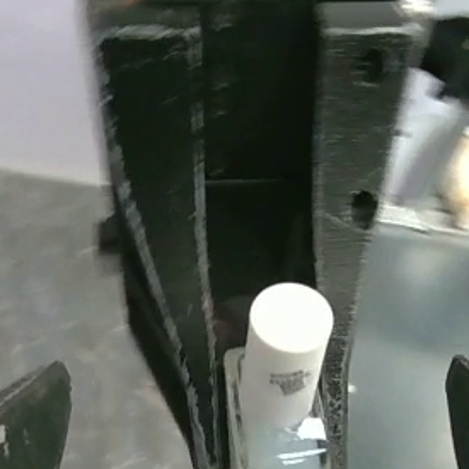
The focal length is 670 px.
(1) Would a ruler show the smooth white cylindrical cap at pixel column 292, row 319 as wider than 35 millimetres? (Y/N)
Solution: N
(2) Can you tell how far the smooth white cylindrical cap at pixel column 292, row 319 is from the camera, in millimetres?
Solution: 123 millimetres
